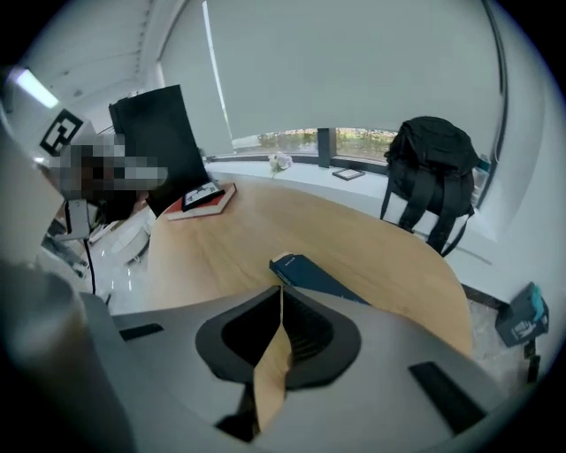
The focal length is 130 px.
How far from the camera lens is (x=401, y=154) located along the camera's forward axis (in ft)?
1.275

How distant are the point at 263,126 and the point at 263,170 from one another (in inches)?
12.22

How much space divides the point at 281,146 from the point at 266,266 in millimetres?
1076

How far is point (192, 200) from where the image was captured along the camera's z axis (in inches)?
15.72

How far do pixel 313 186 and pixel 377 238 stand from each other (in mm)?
429

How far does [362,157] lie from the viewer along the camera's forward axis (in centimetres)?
68.6

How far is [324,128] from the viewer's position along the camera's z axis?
0.621 meters

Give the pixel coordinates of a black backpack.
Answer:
[435, 169]

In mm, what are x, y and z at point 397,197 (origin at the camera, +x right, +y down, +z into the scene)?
(425, -94, 413)

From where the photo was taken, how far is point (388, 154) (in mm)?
441

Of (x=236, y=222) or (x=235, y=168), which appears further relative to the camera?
(x=235, y=168)

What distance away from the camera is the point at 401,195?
1.321 feet

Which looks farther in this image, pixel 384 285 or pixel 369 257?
pixel 369 257

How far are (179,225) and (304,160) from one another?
2.650ft

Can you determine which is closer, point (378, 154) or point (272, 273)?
point (272, 273)

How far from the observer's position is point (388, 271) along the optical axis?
179 millimetres

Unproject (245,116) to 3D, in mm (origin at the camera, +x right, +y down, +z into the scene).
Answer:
(-288, -783, 815)

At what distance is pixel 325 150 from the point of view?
0.696 meters
